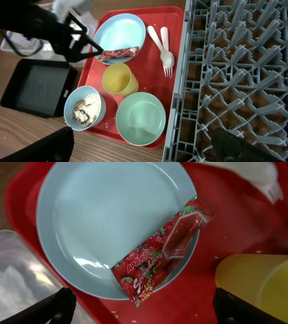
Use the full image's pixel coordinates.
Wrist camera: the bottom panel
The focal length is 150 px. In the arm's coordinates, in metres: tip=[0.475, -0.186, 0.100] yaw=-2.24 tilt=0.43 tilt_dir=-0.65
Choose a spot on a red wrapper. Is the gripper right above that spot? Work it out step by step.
Red wrapper: at (162, 254)
Spot straight below the gripper: (143, 270)
Gap right in the image ~ 0.022 m
Gap up in the image ~ 0.021 m
Image right, in the arm's axes = (cos(yaw), sin(yaw)) = (cos(-2.24), sin(-2.24)) = (-0.620, -0.784)
Image up, in the arm's axes = (-sin(yaw), cos(yaw)) = (0.784, -0.620)
Move = gap right * image right + gap up * image up = 0.022 * (-0.620, -0.784) + 0.021 * (0.784, -0.620) = (0.003, -0.030) m
New position = tip + move = (0.475, -0.186) + (0.003, -0.030) = (0.478, -0.216) m
Length of the move = sqrt(0.003**2 + (-0.030)**2) = 0.030 m
Lined up (within 0.02 m)? 0.030 >= 0.02, so no
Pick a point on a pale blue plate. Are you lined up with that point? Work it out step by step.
Pale blue plate: at (103, 215)
Spot straight below the gripper: (143, 270)
Gap right in the image ~ -0.053 m
Gap up in the image ~ 0.068 m
Image right, in the arm's axes = (cos(yaw), sin(yaw)) = (cos(-2.24), sin(-2.24)) = (-0.620, -0.784)
Image up, in the arm's axes = (-sin(yaw), cos(yaw)) = (0.784, -0.620)
Move = gap right * image right + gap up * image up = -0.053 * (-0.620, -0.784) + 0.068 * (0.784, -0.620) = (0.086, -0.001) m
New position = tip + move = (0.475, -0.186) + (0.086, -0.001) = (0.561, -0.187) m
Length of the move = sqrt(0.086**2 + (-0.001)**2) = 0.086 m
Lined up (within 0.02 m)? 0.086 >= 0.02, so no
